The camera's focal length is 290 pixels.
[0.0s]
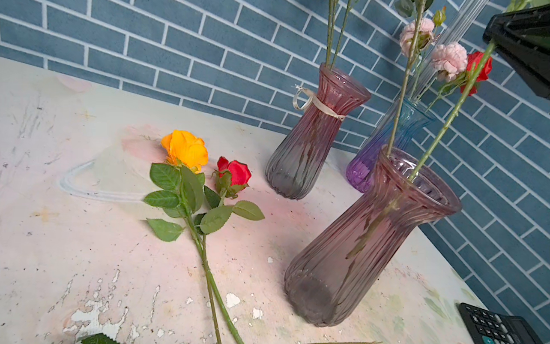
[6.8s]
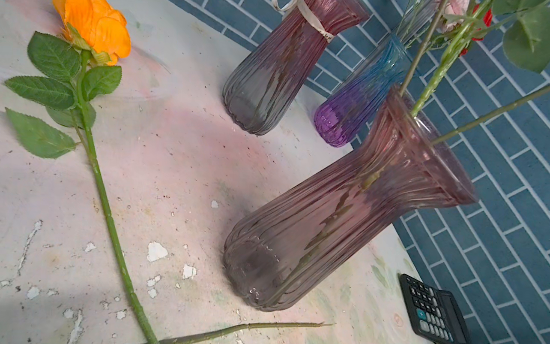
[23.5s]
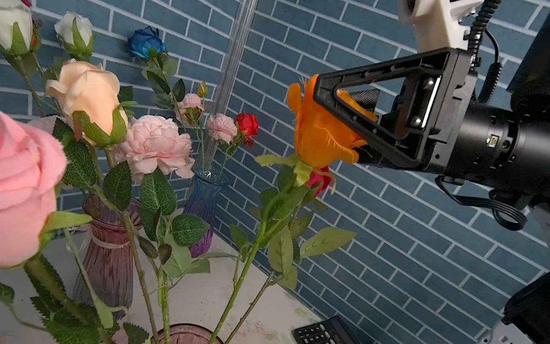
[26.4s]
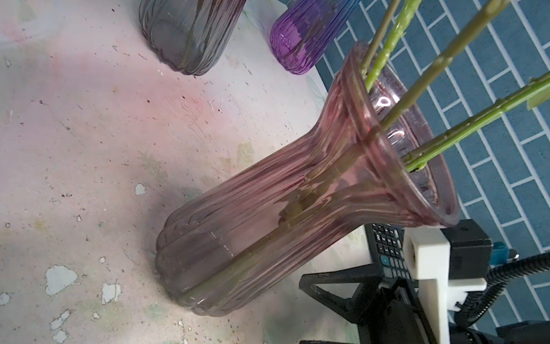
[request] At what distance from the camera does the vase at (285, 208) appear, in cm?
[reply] 18.2 centimetres
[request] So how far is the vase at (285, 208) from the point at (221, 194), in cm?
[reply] 5.7 centimetres
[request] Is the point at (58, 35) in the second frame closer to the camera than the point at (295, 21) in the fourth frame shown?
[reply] yep
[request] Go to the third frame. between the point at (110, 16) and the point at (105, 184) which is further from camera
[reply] the point at (110, 16)
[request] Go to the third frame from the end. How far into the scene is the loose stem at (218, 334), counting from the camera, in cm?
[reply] 24.5 centimetres
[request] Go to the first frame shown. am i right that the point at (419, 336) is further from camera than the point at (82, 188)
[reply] yep
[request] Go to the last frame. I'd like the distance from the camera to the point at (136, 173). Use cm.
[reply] 28.0 centimetres
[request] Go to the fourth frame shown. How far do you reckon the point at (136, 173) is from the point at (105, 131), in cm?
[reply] 4.6 centimetres
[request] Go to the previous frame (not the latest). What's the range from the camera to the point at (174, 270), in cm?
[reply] 27.2 centimetres
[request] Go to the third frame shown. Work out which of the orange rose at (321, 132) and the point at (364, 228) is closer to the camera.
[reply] the orange rose at (321, 132)
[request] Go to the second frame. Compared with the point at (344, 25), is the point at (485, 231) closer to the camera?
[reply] nope
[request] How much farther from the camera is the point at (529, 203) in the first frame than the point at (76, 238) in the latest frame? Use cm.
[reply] 47.0 centimetres
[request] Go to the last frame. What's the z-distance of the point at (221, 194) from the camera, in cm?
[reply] 21.4 centimetres
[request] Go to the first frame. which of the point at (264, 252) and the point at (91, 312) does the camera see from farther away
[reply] the point at (264, 252)
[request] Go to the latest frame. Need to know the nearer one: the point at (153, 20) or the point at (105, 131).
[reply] the point at (105, 131)
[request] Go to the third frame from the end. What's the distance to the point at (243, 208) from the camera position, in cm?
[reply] 37.5 centimetres
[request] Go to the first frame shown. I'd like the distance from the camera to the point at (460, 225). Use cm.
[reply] 78.7 centimetres
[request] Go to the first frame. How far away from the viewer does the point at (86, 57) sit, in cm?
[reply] 56.1 centimetres
